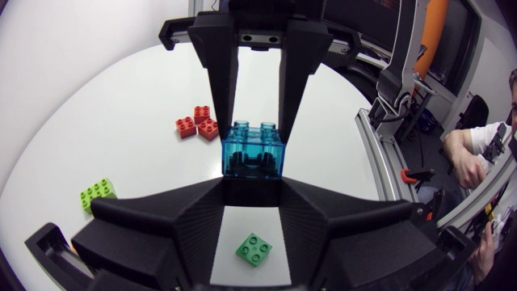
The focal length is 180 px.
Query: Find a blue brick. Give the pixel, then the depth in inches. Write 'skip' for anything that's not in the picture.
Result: <254, 152>, 4 inches
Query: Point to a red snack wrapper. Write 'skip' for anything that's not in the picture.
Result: skip
